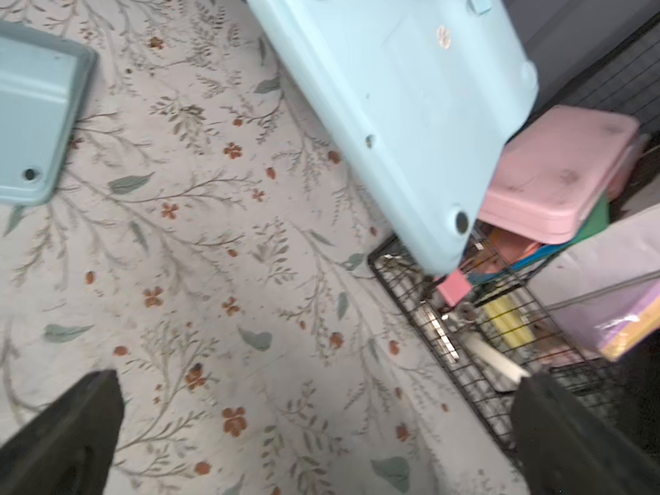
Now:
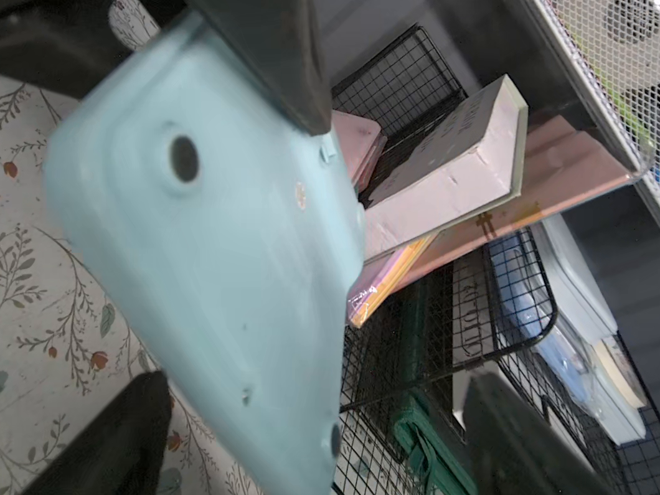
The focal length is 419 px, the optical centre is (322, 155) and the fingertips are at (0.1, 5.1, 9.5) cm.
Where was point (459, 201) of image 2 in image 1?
out of view
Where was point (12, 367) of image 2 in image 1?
[275, 330]
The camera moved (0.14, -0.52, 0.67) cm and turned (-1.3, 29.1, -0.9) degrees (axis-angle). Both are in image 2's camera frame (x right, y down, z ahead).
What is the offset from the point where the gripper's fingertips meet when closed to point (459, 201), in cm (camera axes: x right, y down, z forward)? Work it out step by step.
In image 1: out of view, so can't triangulate
Depth by eye ≈ 31.1 cm
Right of the camera ≈ 10.2 cm
Down from the camera ≈ 3.2 cm
From the fingertips = (right, down, depth) - fingertips = (10.2, 3.2, 31.1) - (0.1, 5.1, 9.5) = (10.1, -1.9, 21.6) cm
Between the fingers? no
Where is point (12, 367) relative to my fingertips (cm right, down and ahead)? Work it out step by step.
In image 1: (275, 330)
Lens distortion: small
Corrected for the turn = (275, 330) rotated by (1.3, -29.1, 0.9) degrees = (21, 353)
Parallax in y = 353 - 367 = -14 px
Pixels from centre = 353 - 155 = 198 px
Depth = (focal length * move down - pixels from centre * move ahead) / parallax = (419 * (-0.52) - 198 * 0.67) / (-14) = (-217.88 - 132.66) / (-14) = -350.54 / (-14) = 25.0 cm
Right of the camera ≈ -18.4 cm
Down from the camera ≈ 11.9 cm
From the fingertips = (right, down, depth) - fingertips = (-18.4, 11.9, 25.0) - (0.1, 5.1, 9.5) = (-18.5, 6.8, 15.5) cm
Between the fingers? no
